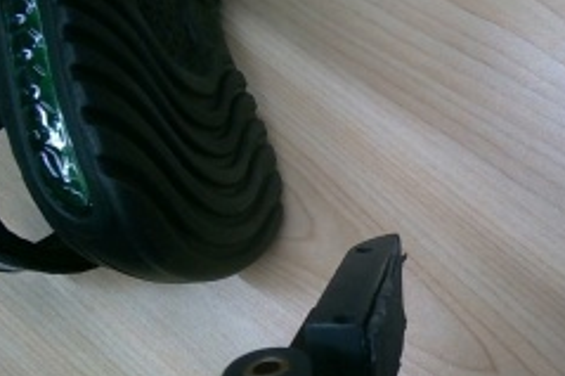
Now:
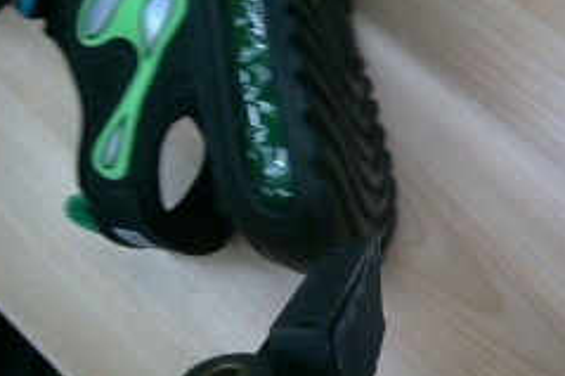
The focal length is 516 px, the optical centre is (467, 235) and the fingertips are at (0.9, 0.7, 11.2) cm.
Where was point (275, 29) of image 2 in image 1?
[51, 21]
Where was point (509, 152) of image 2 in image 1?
[398, 131]
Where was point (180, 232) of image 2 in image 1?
[38, 251]
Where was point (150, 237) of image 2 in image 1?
out of view
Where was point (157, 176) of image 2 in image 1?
out of view
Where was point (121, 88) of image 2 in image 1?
out of view
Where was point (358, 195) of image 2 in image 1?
[186, 191]
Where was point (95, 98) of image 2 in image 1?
out of view
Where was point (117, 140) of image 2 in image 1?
out of view
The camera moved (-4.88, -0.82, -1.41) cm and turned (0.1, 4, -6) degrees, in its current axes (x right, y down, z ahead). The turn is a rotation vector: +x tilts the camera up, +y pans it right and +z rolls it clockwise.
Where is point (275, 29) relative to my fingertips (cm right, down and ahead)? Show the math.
Same point in image 1: (51, 21)
Lens distortion: small
With the camera's turn undone = (51, 21) rotated by (-0.1, -4, 6) degrees = (15, -38)
Shift in x = 15 - 275 = -260 px
Pixels from centre = 15 - 467 = -452 px
Depth = (focal length × move right - pixels from centre × move ahead) / shift = (516 × (-4.88) - (-452) × (-1.41)) / (-260) = (-2518.08 - 637.32) / (-260) = -3155.4 / (-260) = 12.1 cm
Right of the camera = (x - centre x) × depth / focal length = (275 - 467) × 12.1 / 516 = -4.5 cm
Down from the camera = (y - centre y) × depth / focal length = (29 - 235) × 12.1 / 516 = -4.8 cm
From the fingertips = (right, down, depth) - fingertips = (-4.5, -4.8, 12.1) - (0.9, 0.7, 11.2) = (-5.4, -5.5, 0.9) cm
Is that point where the fingertips would close? no
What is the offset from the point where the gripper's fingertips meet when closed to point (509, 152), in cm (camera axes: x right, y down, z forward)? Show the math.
Same point in image 1: (398, 131)
Lens distortion: small
With the camera's turn undone = (398, 131) rotated by (-0.1, -4, 6) degrees = (372, 122)
Shift in x = 372 - 509 = -137 px
Pixels from centre = 372 - 467 = -95 px
Depth = (focal length × move right - pixels from centre × move ahead) / shift = (516 × (-4.88) - (-95) × (-1.41)) / (-137) = (-2518.08 - 133.95) / (-137) = -2652.03 / (-137) = 19.4 cm
Right of the camera = (x - centre x) × depth / focal length = (509 - 467) × 19.4 / 516 = 1.6 cm
Down from the camera = (y - centre y) × depth / focal length = (152 - 235) × 19.4 / 516 = -3.1 cm
From the fingertips = (right, down, depth) - fingertips = (1.6, -3.1, 19.4) - (0.9, 0.7, 11.2) = (0.7, -3.8, 8.2) cm
Is that point where the fingertips would close? no
